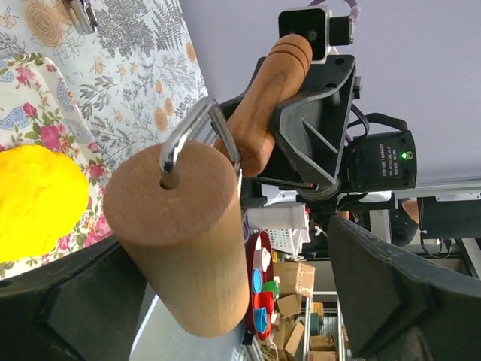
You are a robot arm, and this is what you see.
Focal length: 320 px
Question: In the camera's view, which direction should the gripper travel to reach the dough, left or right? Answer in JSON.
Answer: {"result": "left"}

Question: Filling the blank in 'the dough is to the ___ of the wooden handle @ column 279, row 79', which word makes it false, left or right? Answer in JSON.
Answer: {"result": "right"}

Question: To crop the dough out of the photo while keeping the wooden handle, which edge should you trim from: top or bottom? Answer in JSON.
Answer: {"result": "bottom"}

